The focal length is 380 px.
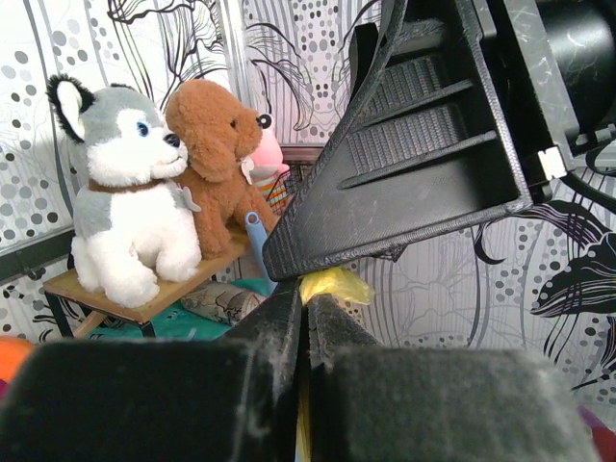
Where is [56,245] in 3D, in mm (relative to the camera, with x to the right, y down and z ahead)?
(-347, 13, 509)

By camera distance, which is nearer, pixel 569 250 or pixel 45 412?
pixel 45 412

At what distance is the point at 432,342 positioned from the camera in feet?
2.642

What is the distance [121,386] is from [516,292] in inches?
29.48

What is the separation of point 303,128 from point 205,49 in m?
0.237

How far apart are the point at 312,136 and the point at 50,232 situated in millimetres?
481

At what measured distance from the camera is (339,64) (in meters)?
0.665

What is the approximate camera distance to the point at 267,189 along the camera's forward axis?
0.719 metres

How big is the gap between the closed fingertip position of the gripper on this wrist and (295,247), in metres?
0.025

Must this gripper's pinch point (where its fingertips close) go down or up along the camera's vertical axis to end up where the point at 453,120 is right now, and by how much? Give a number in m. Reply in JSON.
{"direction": "up", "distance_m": 0.052}

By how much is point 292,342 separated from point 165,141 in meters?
0.373

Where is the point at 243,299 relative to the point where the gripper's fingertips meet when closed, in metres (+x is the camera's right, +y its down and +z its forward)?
(-0.092, 0.075, 0.389)

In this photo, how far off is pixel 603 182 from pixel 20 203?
0.806m

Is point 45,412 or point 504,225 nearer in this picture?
point 45,412

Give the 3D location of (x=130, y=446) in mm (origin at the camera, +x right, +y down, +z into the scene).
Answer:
(-14, 17, 29)

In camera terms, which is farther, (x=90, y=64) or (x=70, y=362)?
(x=90, y=64)

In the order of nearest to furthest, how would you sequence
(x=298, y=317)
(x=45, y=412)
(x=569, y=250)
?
(x=45, y=412) < (x=298, y=317) < (x=569, y=250)

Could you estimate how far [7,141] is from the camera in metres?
0.466

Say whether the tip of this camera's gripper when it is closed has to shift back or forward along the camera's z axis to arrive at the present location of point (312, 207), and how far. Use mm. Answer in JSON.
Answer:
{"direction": "back", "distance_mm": 23}

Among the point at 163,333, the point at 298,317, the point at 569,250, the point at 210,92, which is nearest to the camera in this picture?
the point at 298,317

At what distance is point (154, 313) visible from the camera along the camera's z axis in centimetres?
40.5

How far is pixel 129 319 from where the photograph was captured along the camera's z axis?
403 mm

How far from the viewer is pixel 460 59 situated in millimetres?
113

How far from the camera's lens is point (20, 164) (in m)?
0.481

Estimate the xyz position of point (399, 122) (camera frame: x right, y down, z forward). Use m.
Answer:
(0.029, -0.036, 0.117)

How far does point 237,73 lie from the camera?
761 millimetres

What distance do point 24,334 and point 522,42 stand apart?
0.640 metres
